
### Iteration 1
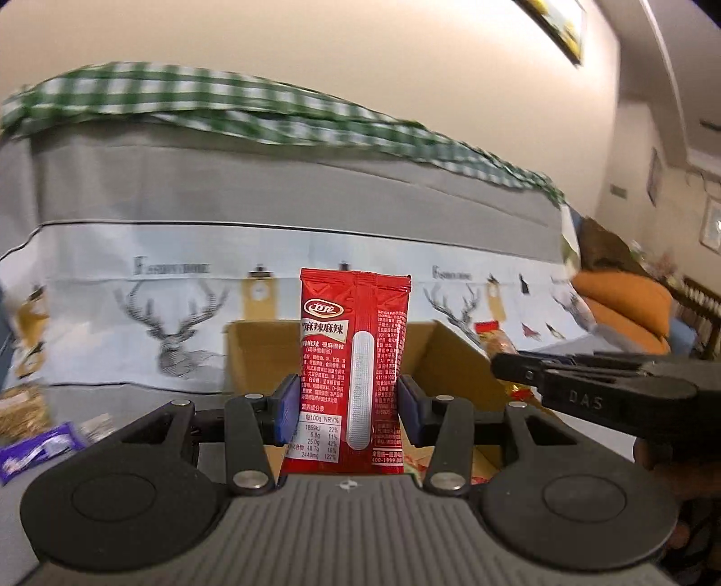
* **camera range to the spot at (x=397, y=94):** 76.0 cm
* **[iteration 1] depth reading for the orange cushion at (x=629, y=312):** 94.6 cm

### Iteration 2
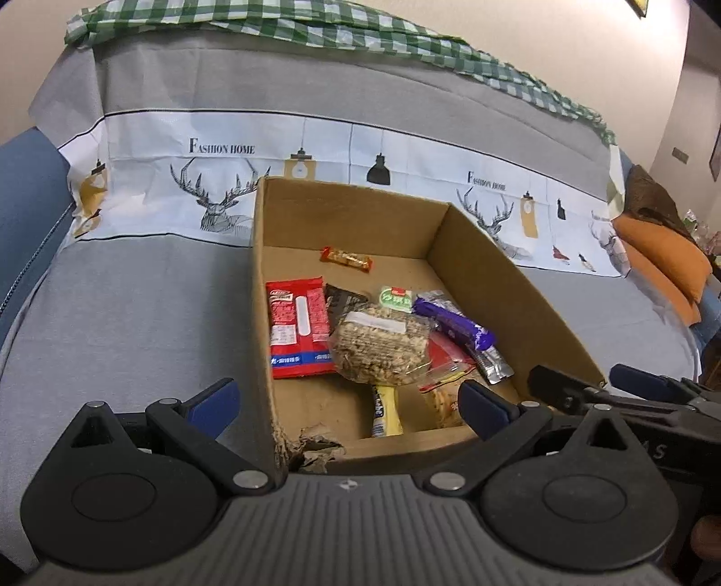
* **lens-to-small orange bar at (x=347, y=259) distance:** 45.6 cm
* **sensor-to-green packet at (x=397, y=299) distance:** 38.3 cm
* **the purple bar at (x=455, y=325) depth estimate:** 36.4 cm
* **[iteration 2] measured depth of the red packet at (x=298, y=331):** 31.5 cm
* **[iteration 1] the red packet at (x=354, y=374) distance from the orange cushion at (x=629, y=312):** 132.4 cm

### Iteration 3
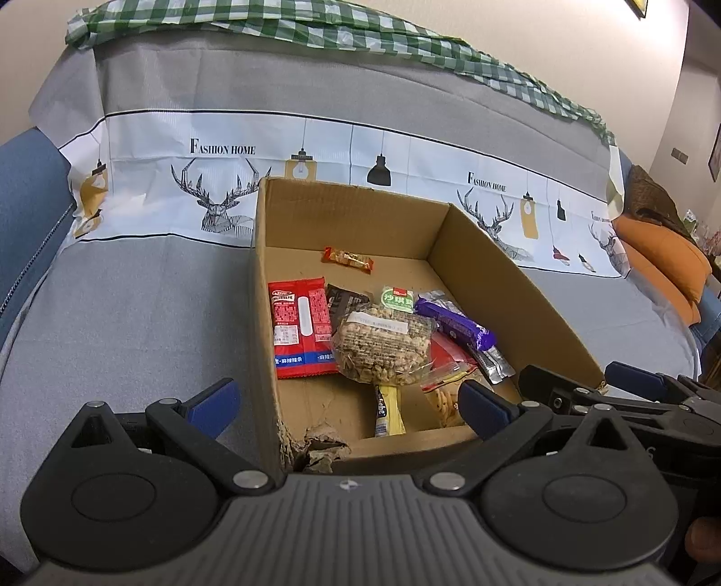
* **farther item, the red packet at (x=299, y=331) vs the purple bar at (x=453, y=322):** the purple bar
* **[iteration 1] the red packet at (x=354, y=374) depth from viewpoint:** 15.1 cm
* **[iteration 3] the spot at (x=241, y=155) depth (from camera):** 57.1 cm
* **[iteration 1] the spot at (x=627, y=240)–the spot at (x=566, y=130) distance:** 204.6 cm
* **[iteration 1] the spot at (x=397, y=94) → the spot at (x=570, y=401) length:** 86.1 cm
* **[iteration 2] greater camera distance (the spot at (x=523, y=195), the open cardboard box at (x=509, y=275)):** the spot at (x=523, y=195)
